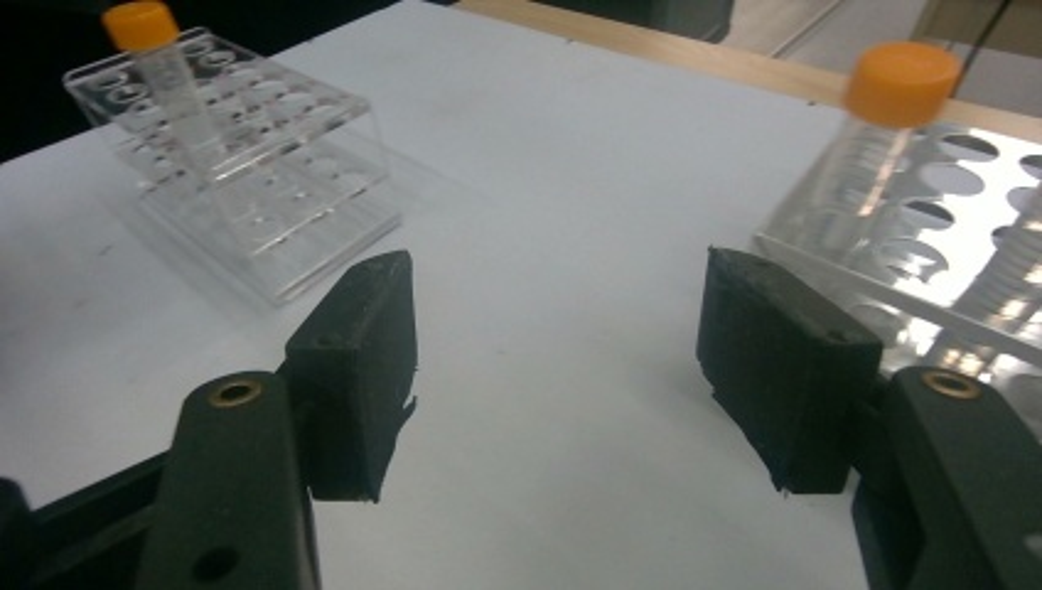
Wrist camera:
Question: How wide should I open the fingers to get around the orange cap at (905,72) in cm? No need to be exact. Answer in JSON.
Answer: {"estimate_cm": 2}

Question: How far is the orange cap at (905,72) from where the picture was taken in cm? No need to be exact. Answer in JSON.
Answer: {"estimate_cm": 12}

